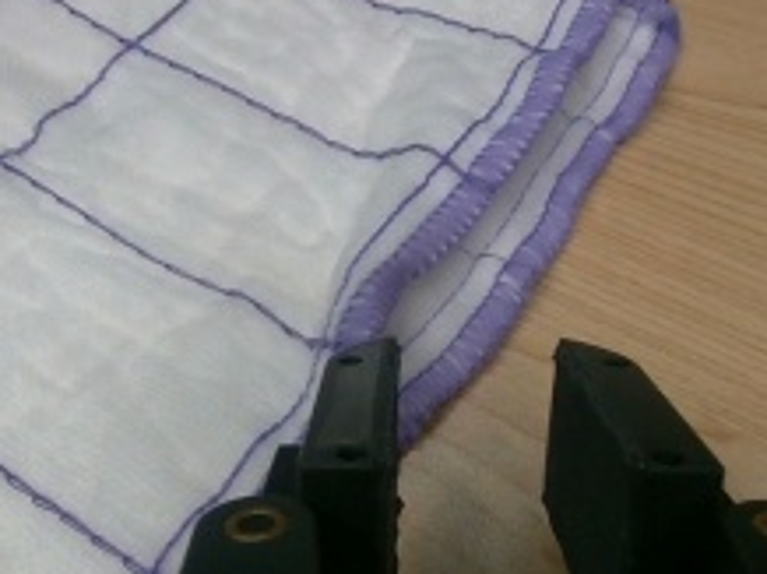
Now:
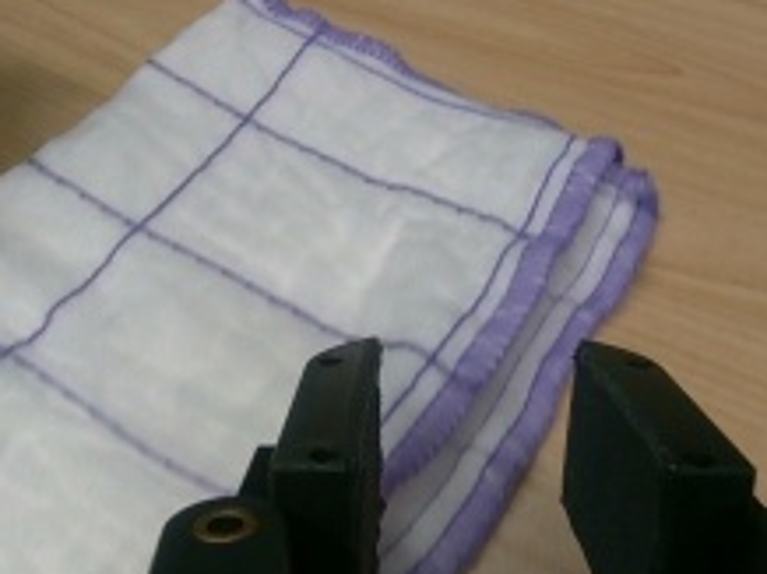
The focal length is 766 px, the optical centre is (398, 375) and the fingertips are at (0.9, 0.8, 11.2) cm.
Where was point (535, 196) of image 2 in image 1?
[552, 13]
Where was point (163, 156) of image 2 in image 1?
out of view
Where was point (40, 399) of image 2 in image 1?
[32, 204]
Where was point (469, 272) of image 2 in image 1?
[483, 84]
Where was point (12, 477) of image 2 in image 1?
[4, 279]
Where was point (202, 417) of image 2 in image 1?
[203, 222]
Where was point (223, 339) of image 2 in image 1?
[223, 149]
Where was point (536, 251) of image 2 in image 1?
[554, 61]
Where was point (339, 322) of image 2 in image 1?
[345, 137]
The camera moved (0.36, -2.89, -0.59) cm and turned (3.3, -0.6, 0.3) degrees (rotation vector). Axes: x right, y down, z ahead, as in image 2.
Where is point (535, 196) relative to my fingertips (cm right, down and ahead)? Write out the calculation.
In image 1: (552, 13)
Lens distortion: small
With the camera's turn undone = (552, 13) rotated by (-3.3, 0.6, -0.3) degrees = (555, 64)
Shift in y = 64 - 196 = -132 px
Pixels from centre = 64 - 375 = -311 px
Depth = (focal length * move down - pixels from centre * move ahead) / shift = (766 * (-2.89) - (-311) * (-0.59)) / (-132) = (-2213.74 - 183.49) / (-132) = -2397.23 / (-132) = 18.2 cm
Right of the camera = (x - centre x) * depth / focal length = (535 - 398) * 18.2 / 766 = 3.3 cm
Down from the camera = (y - centre y) * depth / focal length = (196 - 375) * 18.2 / 766 = -4.3 cm
From the fingertips = (right, down, depth) - fingertips = (3.3, -4.3, 18.2) - (0.9, 0.8, 11.2) = (2.4, -5.1, 7.0) cm
Between the fingers? no
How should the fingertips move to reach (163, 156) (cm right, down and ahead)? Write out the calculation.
In image 1: out of view, so can't triangulate
Depth ≈ 19.3 cm
Right of the camera = (x - centre x) * depth / focal length = (163 - 398) * 19.3 / 766 = -5.9 cm
Down from the camera = (y - centre y) * depth / focal length = (156 - 375) * 19.3 / 766 = -5.5 cm
From the fingertips = (right, down, depth) - fingertips = (-5.9, -5.5, 19.3) - (0.9, 0.8, 11.2) = (-6.8, -6.3, 8.1) cm
Between the fingers? no
